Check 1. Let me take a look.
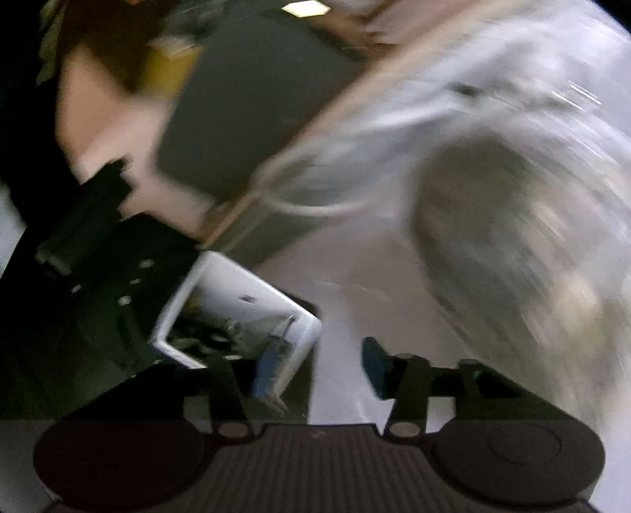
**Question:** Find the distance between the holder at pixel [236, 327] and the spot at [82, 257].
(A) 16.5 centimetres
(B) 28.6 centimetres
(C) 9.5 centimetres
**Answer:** A

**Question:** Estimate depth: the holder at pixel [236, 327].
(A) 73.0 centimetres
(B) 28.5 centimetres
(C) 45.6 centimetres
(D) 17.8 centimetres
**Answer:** B

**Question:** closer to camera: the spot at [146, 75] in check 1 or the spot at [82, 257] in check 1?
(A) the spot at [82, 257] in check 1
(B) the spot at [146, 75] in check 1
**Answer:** A

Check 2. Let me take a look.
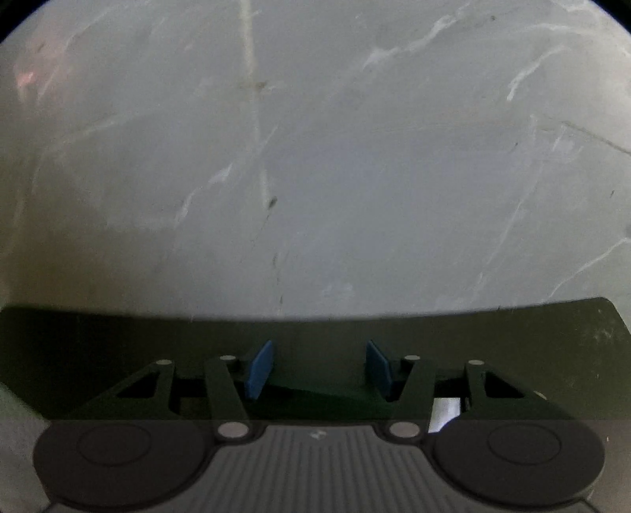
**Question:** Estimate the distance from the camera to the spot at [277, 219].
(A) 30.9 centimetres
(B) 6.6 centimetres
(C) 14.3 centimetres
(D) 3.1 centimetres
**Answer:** C

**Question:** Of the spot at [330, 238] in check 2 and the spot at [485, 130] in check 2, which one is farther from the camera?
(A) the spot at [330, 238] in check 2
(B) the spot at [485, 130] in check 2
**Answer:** A

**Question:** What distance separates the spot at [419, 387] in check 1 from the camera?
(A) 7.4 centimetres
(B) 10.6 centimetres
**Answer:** A

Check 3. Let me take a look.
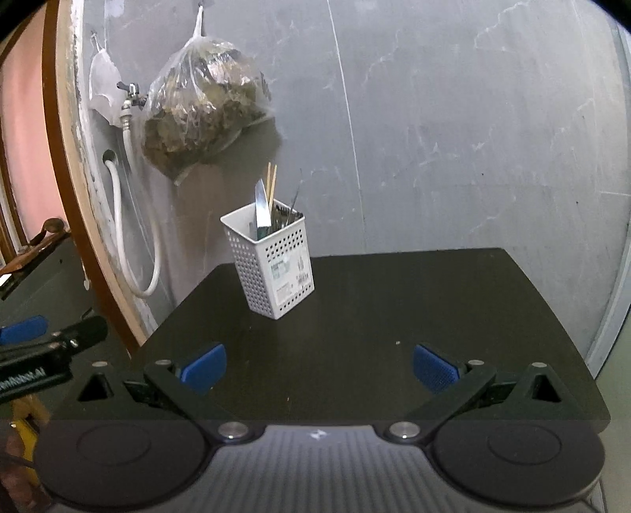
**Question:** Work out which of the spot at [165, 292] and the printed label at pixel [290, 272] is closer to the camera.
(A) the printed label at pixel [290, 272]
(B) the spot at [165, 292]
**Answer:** A

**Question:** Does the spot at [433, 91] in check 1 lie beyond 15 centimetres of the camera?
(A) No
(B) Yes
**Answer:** B

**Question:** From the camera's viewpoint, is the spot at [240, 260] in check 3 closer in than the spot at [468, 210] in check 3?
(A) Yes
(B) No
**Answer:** A

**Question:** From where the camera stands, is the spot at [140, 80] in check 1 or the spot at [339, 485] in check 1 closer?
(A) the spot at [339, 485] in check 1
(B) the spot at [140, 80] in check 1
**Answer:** A

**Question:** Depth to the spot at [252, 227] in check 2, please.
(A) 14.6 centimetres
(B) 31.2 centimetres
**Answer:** A

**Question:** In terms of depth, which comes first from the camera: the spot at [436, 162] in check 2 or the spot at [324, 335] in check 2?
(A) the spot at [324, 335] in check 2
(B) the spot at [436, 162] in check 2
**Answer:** B

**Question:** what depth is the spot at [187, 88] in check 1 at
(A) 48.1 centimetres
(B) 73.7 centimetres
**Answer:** B

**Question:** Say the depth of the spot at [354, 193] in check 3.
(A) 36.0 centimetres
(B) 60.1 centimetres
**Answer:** B

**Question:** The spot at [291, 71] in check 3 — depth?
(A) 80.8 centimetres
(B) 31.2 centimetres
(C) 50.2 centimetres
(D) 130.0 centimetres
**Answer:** C

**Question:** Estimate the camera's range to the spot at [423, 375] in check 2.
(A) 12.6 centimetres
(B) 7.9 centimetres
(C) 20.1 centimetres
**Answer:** B

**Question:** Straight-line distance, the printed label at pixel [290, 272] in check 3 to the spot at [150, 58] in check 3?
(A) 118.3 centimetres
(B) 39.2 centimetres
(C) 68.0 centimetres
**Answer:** C

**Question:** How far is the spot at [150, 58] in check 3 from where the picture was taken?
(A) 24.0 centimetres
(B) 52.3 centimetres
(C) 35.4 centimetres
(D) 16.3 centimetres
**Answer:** B

